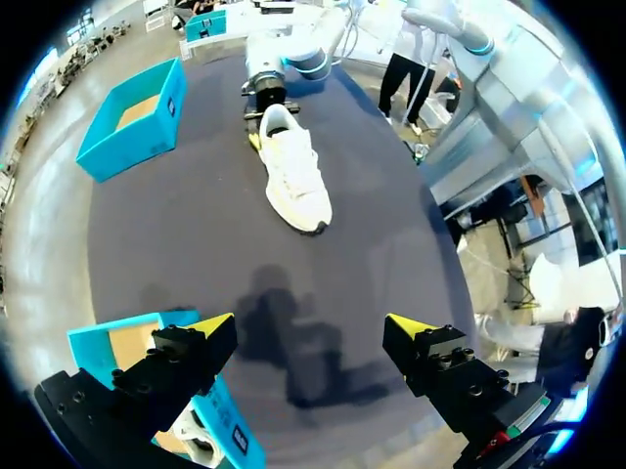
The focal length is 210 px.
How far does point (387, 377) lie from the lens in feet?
1.174

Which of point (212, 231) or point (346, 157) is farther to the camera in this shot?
point (346, 157)

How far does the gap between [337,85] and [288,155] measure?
0.488 meters

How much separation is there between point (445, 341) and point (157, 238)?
0.490 meters

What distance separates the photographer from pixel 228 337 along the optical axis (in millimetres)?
96

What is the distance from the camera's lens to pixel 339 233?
0.430 m

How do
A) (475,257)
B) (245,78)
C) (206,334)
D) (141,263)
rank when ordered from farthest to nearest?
(475,257), (245,78), (141,263), (206,334)

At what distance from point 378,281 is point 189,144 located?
573 mm

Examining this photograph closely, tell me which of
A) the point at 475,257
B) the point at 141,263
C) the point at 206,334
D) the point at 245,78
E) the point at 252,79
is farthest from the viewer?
the point at 475,257

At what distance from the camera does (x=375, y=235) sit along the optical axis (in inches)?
17.41

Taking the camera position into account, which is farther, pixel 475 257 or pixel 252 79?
pixel 475 257

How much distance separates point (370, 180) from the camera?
0.483 m

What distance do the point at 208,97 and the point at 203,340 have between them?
71.3 centimetres

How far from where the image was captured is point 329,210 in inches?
14.82

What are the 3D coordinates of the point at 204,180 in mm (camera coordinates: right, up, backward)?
(-242, 135, -414)

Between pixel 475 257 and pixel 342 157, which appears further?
pixel 475 257

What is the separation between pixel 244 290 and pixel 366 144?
1.577ft

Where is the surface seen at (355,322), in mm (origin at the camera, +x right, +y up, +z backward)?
(88, -166, -383)

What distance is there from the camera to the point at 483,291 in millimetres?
1353

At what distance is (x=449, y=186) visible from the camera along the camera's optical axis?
0.735 metres

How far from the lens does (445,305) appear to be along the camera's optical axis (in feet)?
1.400

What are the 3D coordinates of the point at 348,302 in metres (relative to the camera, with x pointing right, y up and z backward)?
(0.074, -0.125, -0.393)

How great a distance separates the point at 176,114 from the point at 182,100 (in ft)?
0.373
